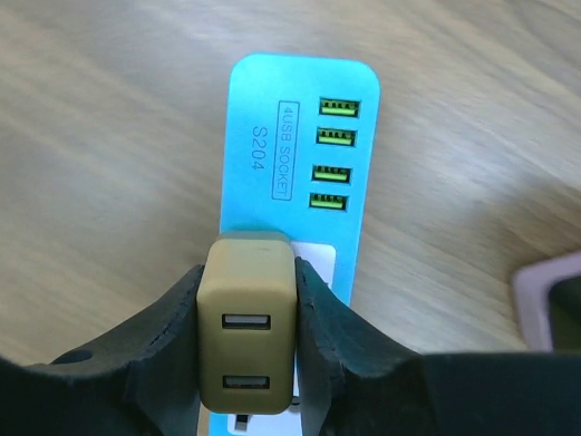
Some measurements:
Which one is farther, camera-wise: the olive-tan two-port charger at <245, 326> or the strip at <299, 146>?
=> strip
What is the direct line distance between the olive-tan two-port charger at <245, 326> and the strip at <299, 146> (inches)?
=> 2.4
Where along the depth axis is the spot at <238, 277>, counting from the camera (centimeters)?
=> 11.3
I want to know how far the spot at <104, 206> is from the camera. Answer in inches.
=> 7.1
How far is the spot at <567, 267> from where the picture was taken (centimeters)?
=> 18.5
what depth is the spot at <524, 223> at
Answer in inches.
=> 7.2
